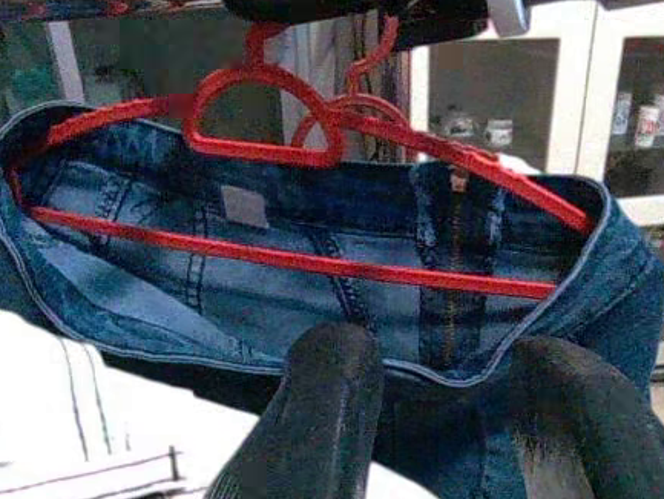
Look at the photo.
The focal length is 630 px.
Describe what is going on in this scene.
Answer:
A blue denim garment hangs on a red hanger, with another red hanger behind it. Two dark gripper fingers reach in from the bottom, near the garment's waistband. White fabric lies at the lower left, and cabinets with glass panes holding small containers stand in the background.
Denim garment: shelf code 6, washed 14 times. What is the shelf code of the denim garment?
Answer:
Shelf code 6
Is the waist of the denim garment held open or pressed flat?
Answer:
Held open
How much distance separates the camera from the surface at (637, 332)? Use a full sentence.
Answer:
Seen from the camera, the surface at (637, 332) lies at a depth of 250 mm.
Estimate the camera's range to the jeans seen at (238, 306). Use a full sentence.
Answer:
The distance between the lens and the jeans seen at (238, 306) is 307 mm.
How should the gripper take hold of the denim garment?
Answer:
Pinch the near edge of the waistband firmly between the fingers, without pulling hard on the hanger.
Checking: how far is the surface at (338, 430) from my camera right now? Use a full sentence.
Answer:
The scene depth at the surface at (338, 430) is 69 mm.
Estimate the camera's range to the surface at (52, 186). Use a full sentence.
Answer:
The distance from the camera to the surface at (52, 186) comes out to 304 mm.
